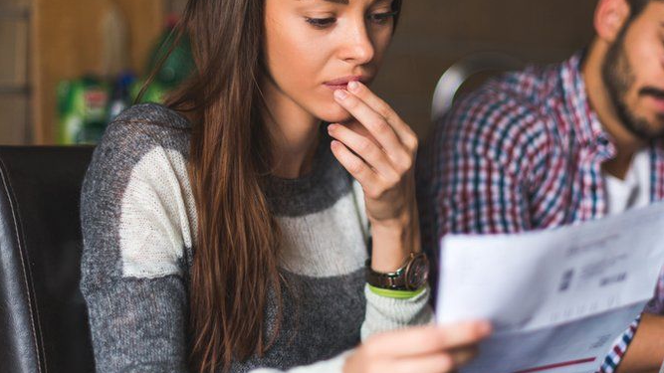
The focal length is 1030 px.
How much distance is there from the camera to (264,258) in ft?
3.49

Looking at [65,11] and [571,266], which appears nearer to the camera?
[571,266]

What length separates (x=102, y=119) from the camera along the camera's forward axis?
1996mm

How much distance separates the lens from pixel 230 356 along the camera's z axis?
1.02 meters

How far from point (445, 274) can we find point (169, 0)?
71.4 inches

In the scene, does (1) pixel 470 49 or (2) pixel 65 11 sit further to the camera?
(1) pixel 470 49

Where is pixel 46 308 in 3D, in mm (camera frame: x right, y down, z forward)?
(-262, 112, 955)

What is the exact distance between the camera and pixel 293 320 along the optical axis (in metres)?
1.09

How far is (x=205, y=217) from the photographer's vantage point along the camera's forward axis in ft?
3.32

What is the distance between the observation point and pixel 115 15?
2.12 meters

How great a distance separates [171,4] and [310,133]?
1.20 metres

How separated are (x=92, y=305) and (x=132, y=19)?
1.35 meters

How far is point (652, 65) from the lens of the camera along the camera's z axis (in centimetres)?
163

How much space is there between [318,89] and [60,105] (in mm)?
1114

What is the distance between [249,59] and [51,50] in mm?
1098

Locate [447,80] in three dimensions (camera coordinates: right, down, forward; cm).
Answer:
(33, -30, 291)

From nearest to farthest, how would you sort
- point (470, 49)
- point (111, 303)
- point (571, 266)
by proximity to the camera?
1. point (571, 266)
2. point (111, 303)
3. point (470, 49)

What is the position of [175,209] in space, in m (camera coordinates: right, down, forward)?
(-0.15, 0.02, 1.00)

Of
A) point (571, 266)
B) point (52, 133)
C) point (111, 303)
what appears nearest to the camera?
point (571, 266)

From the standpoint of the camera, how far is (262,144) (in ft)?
3.75

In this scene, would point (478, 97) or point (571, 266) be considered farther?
point (478, 97)

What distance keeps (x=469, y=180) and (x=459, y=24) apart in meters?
1.58

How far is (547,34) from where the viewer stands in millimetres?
3230
